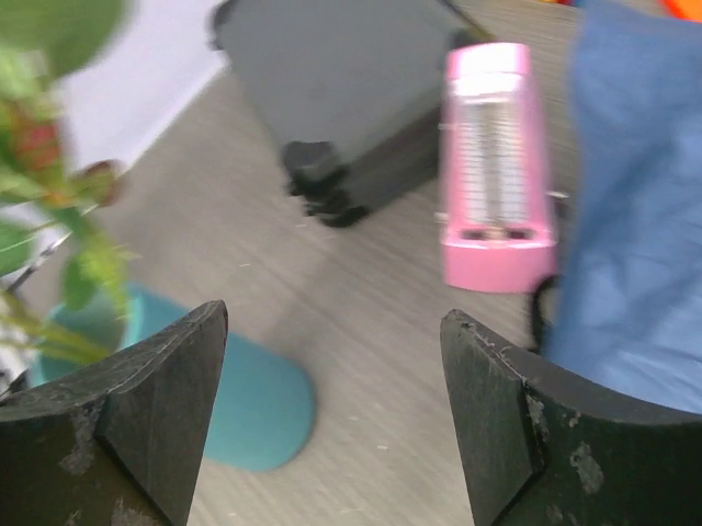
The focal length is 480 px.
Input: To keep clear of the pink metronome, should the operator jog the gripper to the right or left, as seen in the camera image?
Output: left
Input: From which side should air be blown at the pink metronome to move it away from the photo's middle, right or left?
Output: left
